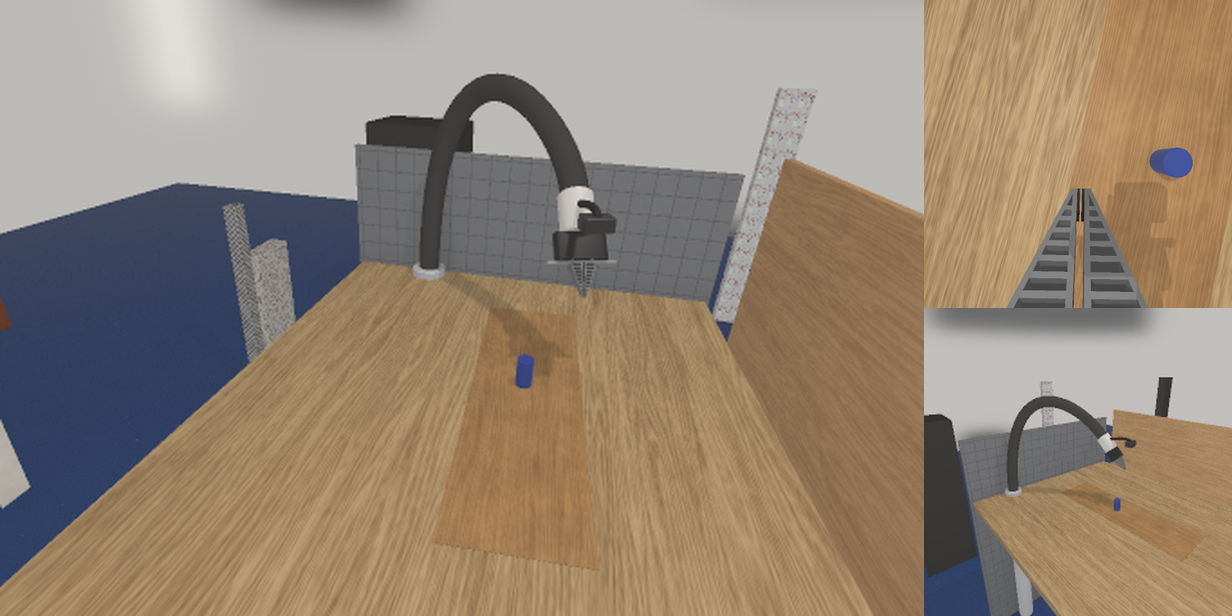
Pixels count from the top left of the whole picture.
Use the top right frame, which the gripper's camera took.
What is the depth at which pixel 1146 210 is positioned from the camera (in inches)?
11.44

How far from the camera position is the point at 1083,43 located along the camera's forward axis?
0.298 meters

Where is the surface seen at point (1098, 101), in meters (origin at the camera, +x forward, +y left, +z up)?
(0.296, -0.027, 0.067)

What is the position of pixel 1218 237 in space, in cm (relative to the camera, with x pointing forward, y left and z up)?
(28.5, -17.4, -10.4)

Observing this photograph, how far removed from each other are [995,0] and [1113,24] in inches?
6.19

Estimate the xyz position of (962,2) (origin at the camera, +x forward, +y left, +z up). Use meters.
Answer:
(0.309, 0.150, 0.197)

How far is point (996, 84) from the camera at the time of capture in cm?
30.5

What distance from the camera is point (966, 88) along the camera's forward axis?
307 millimetres

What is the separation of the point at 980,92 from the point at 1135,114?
7.93 inches

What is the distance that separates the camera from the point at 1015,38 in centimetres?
30.4

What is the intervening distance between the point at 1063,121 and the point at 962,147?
135 mm

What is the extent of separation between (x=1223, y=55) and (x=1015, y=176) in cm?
30.4

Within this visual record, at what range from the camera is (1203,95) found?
11.31 inches

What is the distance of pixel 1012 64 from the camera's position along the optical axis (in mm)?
304

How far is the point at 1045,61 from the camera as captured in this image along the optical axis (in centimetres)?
30.1

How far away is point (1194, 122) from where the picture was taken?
0.944 ft
